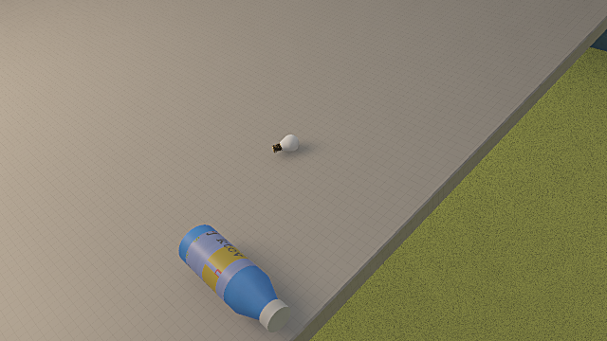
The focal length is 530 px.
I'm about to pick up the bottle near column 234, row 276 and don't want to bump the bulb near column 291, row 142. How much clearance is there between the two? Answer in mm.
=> 152 mm
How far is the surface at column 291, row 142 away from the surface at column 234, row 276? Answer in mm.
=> 235 mm
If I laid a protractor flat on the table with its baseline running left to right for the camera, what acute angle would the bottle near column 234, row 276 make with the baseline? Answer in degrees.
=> 47°
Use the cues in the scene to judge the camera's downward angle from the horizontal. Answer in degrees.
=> 44°
